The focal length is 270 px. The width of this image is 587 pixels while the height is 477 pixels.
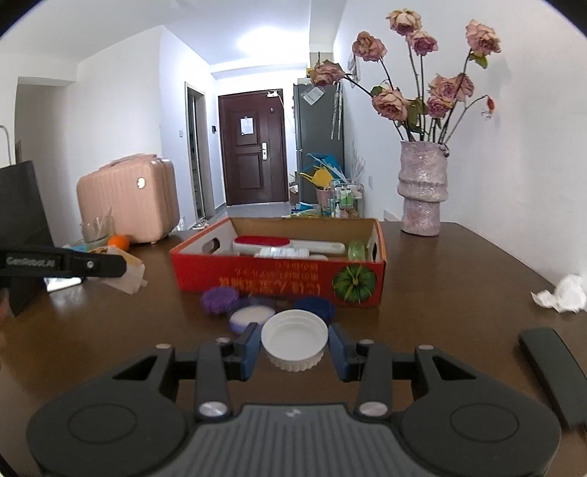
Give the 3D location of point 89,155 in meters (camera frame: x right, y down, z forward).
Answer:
(-2.488, -1.325, 2.394)

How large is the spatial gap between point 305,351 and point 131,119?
3.265m

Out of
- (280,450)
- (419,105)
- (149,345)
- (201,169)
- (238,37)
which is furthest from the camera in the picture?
(201,169)

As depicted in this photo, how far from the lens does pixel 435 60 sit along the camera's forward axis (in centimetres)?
69.7

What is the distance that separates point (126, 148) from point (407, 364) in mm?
3301

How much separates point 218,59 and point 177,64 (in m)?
1.216

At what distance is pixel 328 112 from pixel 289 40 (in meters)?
1.533

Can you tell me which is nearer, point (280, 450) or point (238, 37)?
point (280, 450)

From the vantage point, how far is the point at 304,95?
2.713 meters

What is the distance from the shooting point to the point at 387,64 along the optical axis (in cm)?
118.9

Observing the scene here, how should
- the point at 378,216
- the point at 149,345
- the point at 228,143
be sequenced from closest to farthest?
the point at 149,345, the point at 378,216, the point at 228,143

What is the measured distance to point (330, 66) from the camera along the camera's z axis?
447mm

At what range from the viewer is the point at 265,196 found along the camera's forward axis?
491.9 centimetres

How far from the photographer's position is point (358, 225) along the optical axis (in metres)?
0.547

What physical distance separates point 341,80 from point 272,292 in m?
3.048

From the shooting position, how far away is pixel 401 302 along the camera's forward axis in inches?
14.83

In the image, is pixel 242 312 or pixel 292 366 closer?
pixel 292 366

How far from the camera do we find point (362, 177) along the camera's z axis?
2184 millimetres

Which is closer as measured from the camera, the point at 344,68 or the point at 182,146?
the point at 344,68

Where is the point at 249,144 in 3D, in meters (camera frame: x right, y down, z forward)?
(-0.827, -2.180, 4.511)

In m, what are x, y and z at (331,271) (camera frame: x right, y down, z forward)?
(0.048, 0.008, 0.357)

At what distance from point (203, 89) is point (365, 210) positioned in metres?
3.438

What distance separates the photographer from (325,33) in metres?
2.465
